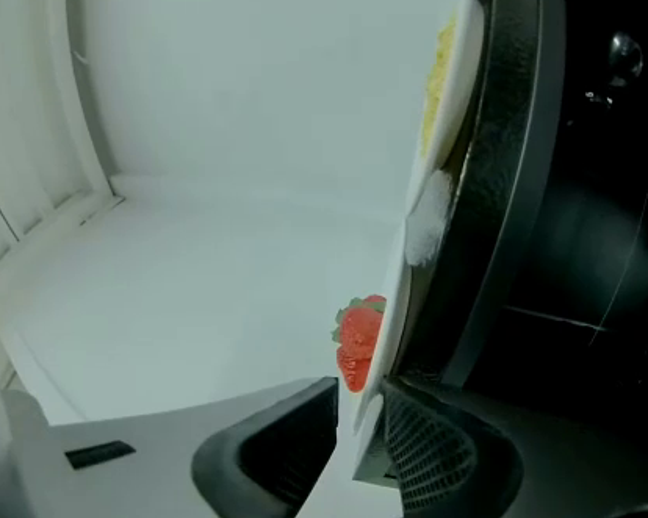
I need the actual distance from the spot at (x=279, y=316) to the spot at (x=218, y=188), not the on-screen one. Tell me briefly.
Close to 64.5 cm.
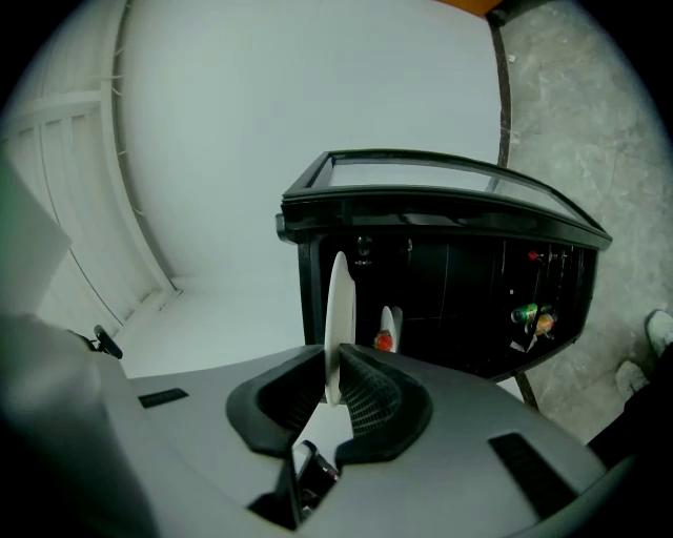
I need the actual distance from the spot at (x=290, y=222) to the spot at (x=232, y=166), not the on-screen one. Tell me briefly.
Close to 83.2 cm.
